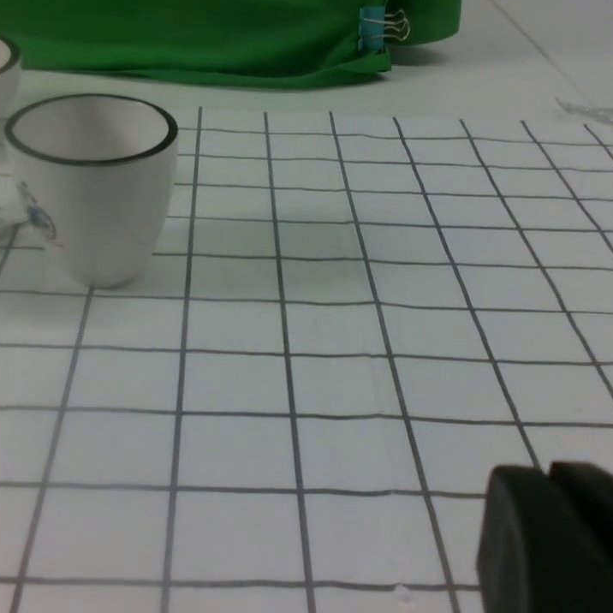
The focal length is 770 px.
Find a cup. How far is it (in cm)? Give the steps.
Location: (93, 143)
Edges: (91, 94), (91, 286)
Span in the image = 286 - 94 = 192 px
Actual span ≈ 9.7 cm
Distance from the camera = focal length * actual span / span in the image = 770 * 9.7 / 192 = 38.9 cm
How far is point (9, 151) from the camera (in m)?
0.349
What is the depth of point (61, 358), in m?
0.353
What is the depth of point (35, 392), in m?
0.334
